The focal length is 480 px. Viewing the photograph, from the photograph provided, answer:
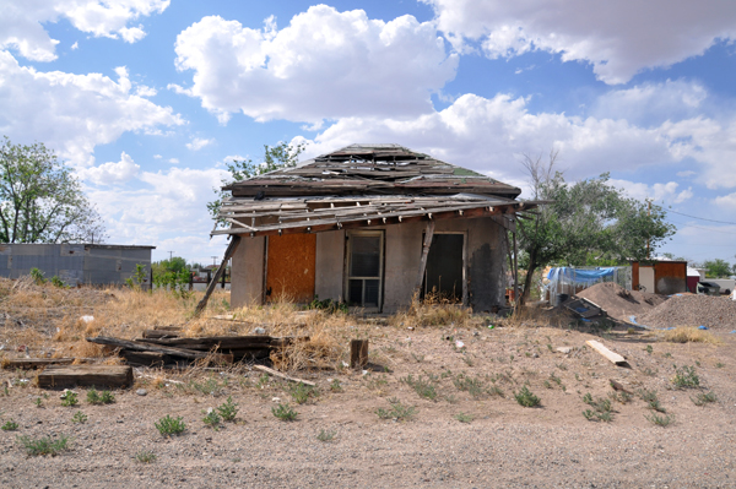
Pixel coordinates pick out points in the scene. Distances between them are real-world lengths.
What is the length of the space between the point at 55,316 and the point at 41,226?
23.6 m

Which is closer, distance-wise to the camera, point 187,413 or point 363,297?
point 187,413

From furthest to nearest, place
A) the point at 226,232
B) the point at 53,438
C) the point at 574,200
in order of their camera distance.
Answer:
the point at 574,200, the point at 226,232, the point at 53,438

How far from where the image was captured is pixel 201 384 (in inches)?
231

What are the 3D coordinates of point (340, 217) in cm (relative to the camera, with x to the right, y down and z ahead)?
(-60, -59, 1047)

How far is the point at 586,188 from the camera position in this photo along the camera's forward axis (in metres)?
33.0

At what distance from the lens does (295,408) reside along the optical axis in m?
5.18

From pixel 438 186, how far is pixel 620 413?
850cm

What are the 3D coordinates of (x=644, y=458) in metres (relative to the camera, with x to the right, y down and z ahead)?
(2.34, 1.82, 4.07)

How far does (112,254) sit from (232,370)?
61.3 feet

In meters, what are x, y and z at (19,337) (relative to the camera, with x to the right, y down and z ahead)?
(-6.02, 1.61, 8.30)

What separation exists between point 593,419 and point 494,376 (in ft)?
5.20

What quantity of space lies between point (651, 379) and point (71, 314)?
11.1 m

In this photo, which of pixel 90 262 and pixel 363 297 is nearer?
pixel 363 297

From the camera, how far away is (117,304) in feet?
37.2

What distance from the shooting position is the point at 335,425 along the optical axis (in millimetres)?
4680

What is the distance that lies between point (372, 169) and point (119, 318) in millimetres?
8181

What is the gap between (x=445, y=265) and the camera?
1452 cm

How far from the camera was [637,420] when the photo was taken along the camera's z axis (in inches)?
203

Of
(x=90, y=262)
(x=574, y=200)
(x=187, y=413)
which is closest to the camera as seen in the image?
(x=187, y=413)

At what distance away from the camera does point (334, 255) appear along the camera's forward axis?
1209 cm

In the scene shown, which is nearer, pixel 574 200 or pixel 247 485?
pixel 247 485

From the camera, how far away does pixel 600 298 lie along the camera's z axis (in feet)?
60.8
